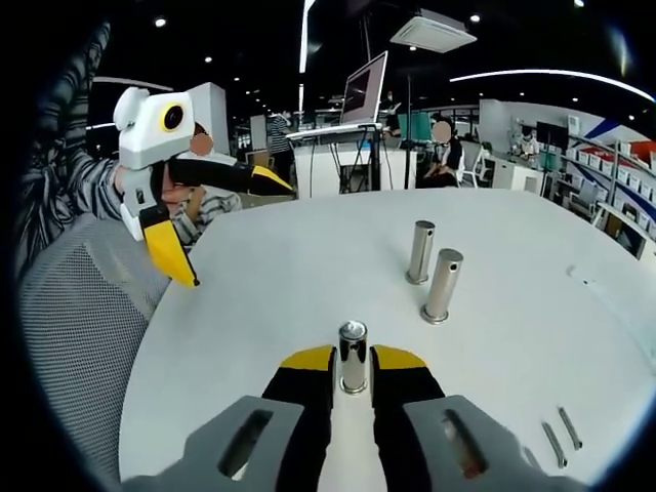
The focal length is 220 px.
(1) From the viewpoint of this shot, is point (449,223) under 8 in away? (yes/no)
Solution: no
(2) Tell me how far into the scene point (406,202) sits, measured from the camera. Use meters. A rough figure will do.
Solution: 0.46
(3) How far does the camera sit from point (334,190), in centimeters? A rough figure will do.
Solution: 198
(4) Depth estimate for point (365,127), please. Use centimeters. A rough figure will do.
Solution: 50
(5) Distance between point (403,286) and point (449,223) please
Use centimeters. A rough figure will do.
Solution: 21
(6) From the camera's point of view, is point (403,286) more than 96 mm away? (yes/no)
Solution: yes
